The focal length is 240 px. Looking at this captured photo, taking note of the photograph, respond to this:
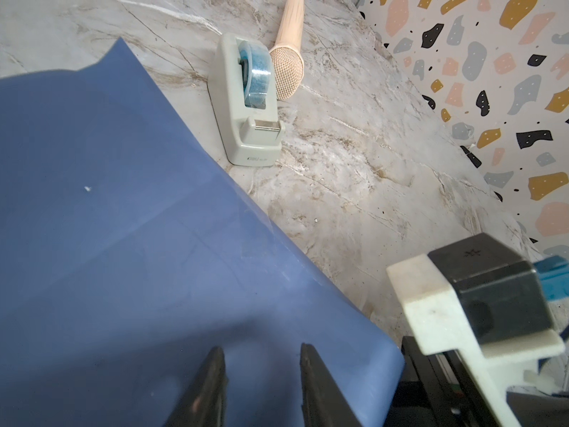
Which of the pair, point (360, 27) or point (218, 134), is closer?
point (218, 134)

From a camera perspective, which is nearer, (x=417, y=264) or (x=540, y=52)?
(x=417, y=264)

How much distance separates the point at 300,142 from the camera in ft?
0.960

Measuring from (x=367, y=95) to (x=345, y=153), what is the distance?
155mm

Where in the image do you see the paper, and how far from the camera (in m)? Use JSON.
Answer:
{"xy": [74, 221], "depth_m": 0.088}

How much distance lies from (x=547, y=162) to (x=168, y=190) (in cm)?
64.7

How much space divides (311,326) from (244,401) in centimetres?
4.3

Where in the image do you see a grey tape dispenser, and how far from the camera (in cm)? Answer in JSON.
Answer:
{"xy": [248, 107], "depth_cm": 22.4}

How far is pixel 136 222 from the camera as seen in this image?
0.100m

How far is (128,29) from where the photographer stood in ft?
0.800

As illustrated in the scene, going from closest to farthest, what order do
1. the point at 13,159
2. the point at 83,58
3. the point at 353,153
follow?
the point at 13,159 < the point at 83,58 < the point at 353,153

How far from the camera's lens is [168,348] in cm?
9.2

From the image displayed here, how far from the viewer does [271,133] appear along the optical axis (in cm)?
22.2

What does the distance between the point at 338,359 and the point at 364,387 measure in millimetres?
15

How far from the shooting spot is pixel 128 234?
0.315 feet

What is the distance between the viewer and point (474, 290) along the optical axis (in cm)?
9.3

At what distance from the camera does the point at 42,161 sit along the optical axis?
0.095 meters

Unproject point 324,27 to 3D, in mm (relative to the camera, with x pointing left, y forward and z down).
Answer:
(-70, 457, -314)

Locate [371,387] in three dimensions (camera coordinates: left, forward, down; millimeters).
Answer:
(-39, 109, 74)
